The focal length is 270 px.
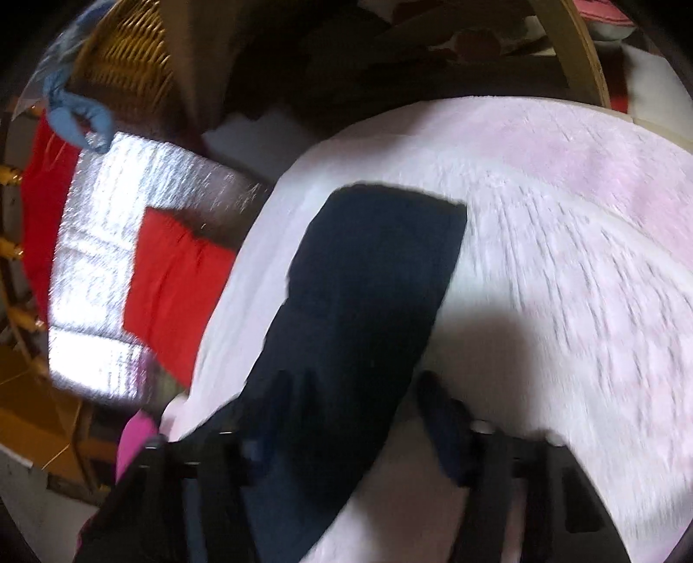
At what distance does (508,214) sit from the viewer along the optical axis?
103 millimetres

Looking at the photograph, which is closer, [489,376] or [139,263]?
[489,376]

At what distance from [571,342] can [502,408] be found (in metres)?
0.036

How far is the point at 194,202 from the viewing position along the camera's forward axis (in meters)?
0.630

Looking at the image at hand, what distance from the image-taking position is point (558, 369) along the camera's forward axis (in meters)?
0.070

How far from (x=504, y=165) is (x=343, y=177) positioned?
16.9cm

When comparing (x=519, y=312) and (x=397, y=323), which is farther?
(x=397, y=323)

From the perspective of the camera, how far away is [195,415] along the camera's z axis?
1.405 feet

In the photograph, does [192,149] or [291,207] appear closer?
[291,207]

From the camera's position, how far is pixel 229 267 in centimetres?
57.6

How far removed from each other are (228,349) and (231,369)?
1.50 inches

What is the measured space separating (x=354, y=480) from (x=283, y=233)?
27.5 centimetres

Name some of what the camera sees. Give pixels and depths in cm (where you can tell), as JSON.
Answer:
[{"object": "wicker basket", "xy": [125, 48]}, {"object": "silver foil panel", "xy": [108, 241]}, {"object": "blanket", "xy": [562, 241], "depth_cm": 8.1}]

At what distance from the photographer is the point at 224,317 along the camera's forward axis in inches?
16.14

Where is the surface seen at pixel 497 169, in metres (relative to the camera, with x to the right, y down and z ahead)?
(0.080, -0.072, 0.115)

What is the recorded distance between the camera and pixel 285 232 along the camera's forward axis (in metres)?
0.303

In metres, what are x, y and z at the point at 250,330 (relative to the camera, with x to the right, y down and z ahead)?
(-0.116, 0.032, 0.290)

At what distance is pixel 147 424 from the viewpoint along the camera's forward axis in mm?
449
